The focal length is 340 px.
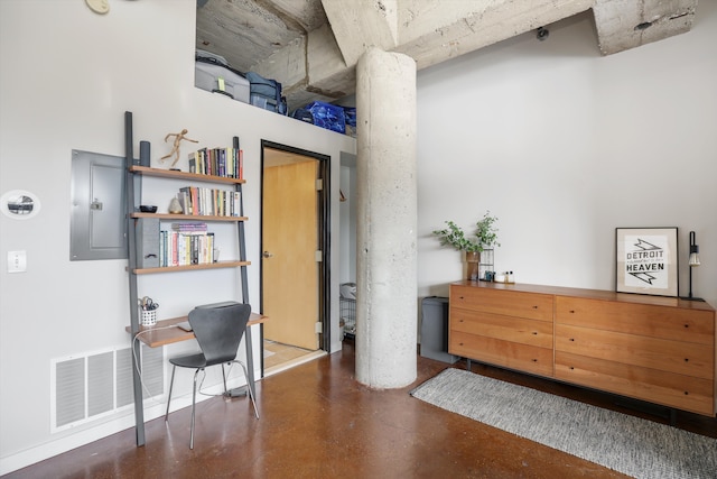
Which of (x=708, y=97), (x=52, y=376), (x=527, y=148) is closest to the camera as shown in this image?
(x=52, y=376)

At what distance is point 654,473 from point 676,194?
199 cm

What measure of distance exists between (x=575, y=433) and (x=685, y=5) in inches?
115

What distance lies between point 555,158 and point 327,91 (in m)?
2.49

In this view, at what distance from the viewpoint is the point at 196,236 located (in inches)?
103

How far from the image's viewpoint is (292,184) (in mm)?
4074

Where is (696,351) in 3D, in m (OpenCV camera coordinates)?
(2.19, 0.73, 2.21)

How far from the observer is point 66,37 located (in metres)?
2.12

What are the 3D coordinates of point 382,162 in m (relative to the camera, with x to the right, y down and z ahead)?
(0.21, -0.66, 2.90)

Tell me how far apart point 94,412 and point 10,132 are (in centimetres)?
177

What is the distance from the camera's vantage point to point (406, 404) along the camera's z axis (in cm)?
269

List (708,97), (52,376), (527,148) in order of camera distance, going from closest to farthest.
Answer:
(52,376)
(708,97)
(527,148)

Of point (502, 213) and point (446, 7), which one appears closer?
point (446, 7)

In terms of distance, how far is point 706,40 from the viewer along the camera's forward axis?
253 cm

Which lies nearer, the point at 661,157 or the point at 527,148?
the point at 661,157

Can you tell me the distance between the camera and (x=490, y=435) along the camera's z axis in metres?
2.28

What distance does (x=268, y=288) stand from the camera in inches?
170

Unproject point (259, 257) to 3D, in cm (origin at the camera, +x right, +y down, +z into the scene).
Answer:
(-91, 17, 314)

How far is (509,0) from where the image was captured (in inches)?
90.4

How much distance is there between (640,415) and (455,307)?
153 cm

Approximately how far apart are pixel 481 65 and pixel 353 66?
1.41m

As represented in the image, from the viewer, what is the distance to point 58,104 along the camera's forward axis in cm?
209

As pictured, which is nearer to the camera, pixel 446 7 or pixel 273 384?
pixel 446 7
